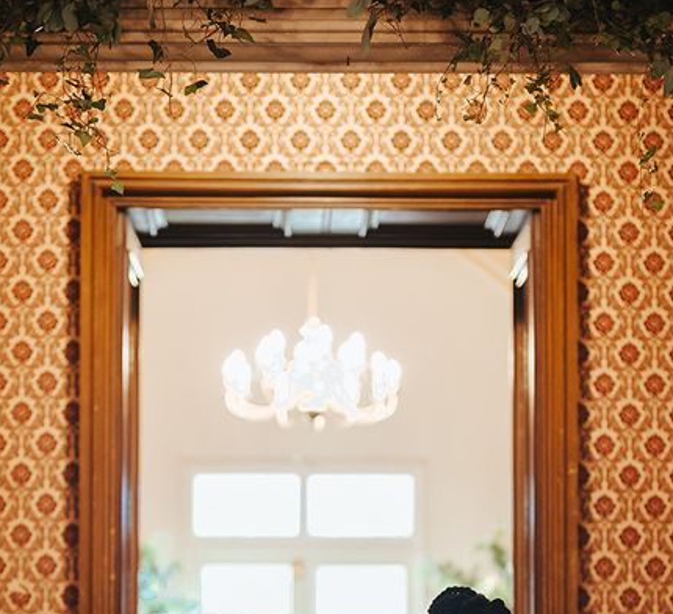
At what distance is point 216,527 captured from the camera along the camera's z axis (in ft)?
32.9

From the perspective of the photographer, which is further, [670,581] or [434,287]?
[434,287]

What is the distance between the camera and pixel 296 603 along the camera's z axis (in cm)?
1003

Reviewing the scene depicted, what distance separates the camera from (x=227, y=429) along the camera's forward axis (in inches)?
397

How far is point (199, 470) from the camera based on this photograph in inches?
396

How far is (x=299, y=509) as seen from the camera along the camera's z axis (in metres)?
10.1

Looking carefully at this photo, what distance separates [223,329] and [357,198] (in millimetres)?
3444

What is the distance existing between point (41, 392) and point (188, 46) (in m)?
2.98

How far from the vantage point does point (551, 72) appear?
414 centimetres

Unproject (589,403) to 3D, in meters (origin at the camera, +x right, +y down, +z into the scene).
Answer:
(1.09, 0.41, 6.85)

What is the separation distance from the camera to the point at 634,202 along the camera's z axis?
6.94 meters

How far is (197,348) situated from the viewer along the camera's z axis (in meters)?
10.1

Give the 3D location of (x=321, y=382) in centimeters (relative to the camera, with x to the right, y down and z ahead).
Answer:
(-7, 37, 779)

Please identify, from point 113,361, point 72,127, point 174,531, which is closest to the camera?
point 72,127

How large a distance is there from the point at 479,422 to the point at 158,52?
6.45 m

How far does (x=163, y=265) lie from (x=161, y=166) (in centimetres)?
344

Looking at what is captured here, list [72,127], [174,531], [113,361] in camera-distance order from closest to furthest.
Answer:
[72,127], [113,361], [174,531]

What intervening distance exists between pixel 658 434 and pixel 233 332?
384 cm

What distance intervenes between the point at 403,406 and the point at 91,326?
149 inches

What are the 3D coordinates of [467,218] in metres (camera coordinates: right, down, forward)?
(0.61, -0.41, 7.48)

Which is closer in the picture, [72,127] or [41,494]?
[72,127]

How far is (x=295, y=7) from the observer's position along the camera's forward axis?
4.11 metres

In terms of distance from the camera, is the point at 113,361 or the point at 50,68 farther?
the point at 113,361
